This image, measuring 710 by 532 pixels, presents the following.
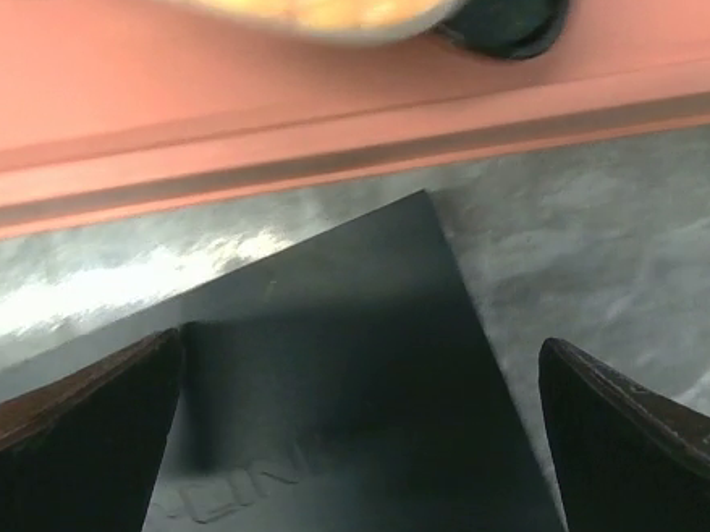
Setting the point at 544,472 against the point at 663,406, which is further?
the point at 544,472

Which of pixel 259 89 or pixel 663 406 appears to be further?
pixel 259 89

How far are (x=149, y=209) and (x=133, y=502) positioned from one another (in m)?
0.09

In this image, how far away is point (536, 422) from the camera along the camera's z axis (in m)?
0.18

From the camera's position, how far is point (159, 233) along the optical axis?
181mm

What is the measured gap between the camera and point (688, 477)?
0.244ft

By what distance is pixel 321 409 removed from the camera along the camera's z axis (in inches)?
6.40

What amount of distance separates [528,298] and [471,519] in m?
0.06

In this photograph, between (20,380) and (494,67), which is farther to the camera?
(20,380)

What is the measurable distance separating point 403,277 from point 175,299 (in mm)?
62

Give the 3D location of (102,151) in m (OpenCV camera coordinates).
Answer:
(-0.063, -0.029, 0.161)

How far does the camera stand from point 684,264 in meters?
0.18

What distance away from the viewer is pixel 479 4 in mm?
120

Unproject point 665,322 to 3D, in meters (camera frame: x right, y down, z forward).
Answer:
(0.090, 0.016, 0.179)

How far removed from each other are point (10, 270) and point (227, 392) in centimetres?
7.4

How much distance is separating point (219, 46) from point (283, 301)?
0.07 m

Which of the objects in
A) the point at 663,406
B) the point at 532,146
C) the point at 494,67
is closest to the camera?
the point at 663,406

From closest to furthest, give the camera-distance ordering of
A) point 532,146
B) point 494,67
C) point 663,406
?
point 663,406 → point 494,67 → point 532,146

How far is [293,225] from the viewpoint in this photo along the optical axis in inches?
7.08

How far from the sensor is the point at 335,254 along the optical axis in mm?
164

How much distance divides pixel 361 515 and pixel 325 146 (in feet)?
0.31

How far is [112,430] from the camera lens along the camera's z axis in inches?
4.48

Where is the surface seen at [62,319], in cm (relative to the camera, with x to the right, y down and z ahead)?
(-8.3, 1.5, 18.3)
